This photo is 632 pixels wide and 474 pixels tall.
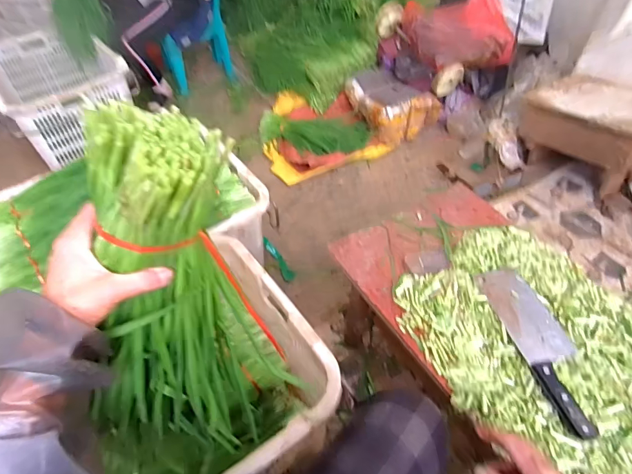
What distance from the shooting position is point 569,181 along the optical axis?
1597mm

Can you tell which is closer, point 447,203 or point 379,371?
point 447,203

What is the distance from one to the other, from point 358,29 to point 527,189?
1.190 metres

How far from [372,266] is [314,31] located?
5.691ft

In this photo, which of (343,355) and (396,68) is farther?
(396,68)

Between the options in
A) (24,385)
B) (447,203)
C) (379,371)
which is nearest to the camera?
(24,385)

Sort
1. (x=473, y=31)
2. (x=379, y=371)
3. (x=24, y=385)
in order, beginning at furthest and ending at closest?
(x=473, y=31), (x=379, y=371), (x=24, y=385)

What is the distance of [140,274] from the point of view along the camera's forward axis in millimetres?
347

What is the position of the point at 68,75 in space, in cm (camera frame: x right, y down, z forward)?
(-126.9, -82.4, 191.9)

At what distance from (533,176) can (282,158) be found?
99.2cm

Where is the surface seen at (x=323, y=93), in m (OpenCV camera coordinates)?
(0.032, -0.711, 1.941)

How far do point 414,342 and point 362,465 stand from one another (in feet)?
0.883

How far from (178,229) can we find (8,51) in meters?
2.152

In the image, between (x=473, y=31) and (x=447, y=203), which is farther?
(x=473, y=31)

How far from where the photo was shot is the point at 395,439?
483 millimetres

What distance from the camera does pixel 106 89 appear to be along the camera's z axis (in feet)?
4.921

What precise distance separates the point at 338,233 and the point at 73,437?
116.9 centimetres

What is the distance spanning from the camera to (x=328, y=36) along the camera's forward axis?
2.094 metres

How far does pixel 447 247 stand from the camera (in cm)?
82.8

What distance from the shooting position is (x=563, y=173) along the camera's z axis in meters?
1.627

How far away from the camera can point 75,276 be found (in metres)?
0.330

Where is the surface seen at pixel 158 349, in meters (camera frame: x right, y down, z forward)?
(-0.169, 0.120, 0.410)

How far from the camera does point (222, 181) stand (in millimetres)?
1119
